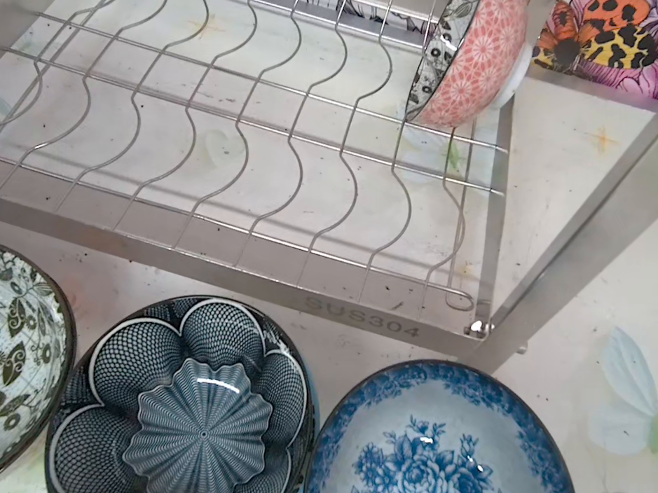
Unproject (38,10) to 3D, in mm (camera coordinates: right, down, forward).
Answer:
(-217, -167, 380)

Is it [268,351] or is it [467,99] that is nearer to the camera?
[268,351]

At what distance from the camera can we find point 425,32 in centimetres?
42.5

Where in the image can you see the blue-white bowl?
[442,466]

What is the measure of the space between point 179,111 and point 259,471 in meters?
0.276

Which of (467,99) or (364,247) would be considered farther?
(364,247)

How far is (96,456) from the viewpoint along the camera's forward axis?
230 millimetres

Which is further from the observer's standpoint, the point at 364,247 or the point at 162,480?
the point at 364,247

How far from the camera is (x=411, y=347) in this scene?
0.309m

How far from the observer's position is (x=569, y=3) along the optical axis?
42.3 centimetres

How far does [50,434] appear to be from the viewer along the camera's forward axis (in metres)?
0.214

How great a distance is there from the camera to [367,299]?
1.066ft

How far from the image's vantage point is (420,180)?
14.78 inches

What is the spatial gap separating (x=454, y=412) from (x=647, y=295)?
20.5 cm

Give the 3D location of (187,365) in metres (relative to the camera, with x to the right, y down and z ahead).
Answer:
(-0.077, 0.062, 0.267)

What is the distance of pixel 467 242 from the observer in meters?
0.350

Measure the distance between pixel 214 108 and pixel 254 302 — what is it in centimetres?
16.9

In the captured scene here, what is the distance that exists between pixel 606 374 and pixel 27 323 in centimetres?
35.8
